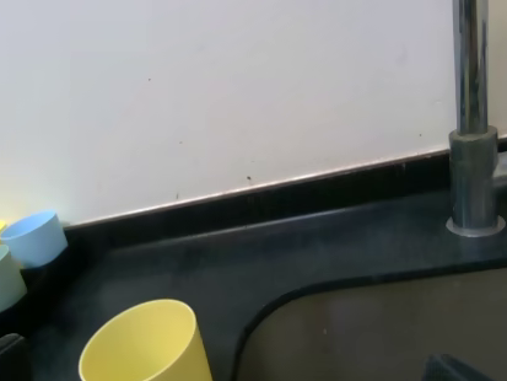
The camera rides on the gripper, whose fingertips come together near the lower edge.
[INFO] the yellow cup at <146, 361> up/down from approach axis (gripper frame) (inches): down: 5.6
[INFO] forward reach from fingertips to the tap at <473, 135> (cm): 27.9
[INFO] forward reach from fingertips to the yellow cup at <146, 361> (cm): 13.3
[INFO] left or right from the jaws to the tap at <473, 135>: right
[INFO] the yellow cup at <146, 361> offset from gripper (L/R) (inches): left: 2.3
